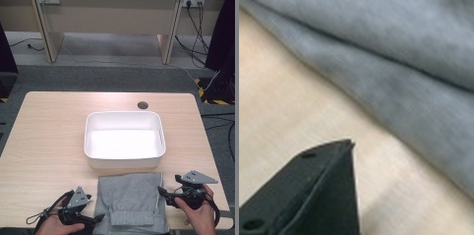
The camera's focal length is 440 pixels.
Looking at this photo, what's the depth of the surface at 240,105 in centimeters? 13.5 cm
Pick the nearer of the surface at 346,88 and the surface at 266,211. the surface at 266,211
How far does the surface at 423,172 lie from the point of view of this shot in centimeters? 11.7 cm
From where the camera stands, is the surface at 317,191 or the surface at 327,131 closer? the surface at 317,191
